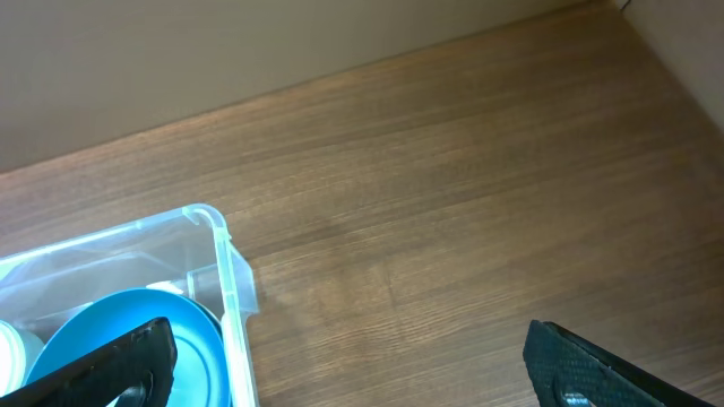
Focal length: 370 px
Q: What's the camera's distance to the blue bowl located at (119, 312)?
A: 36.9 centimeters
Q: If the gripper moves 10 centimeters in the direction it points, is it still short of the container located at (170, 253), or not?
A: Yes
Q: What side-to-side motion aligns the claw with the container located at (170, 253)?
A: Left by 19.4 centimeters
Q: How far left/right must the TCP travel to sit in line with the blue bowl located at (119, 312)?
A: Left by 24.5 centimeters
